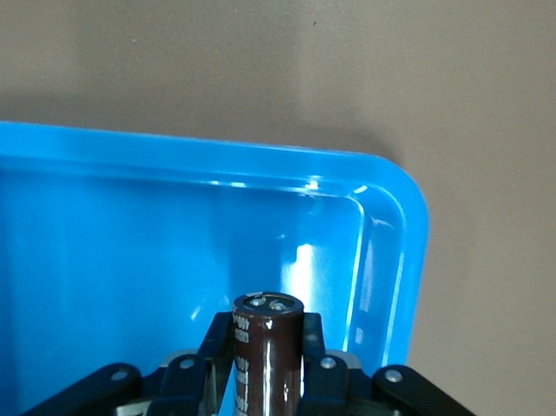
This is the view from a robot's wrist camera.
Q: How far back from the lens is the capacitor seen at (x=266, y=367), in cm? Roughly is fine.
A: That's 14 cm.
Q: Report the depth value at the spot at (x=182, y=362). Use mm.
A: 120 mm from the camera.
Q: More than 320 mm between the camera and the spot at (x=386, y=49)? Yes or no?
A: No.
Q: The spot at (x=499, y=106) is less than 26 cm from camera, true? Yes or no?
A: Yes.
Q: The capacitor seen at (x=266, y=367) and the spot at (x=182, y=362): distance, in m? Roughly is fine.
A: Roughly 0.03 m.
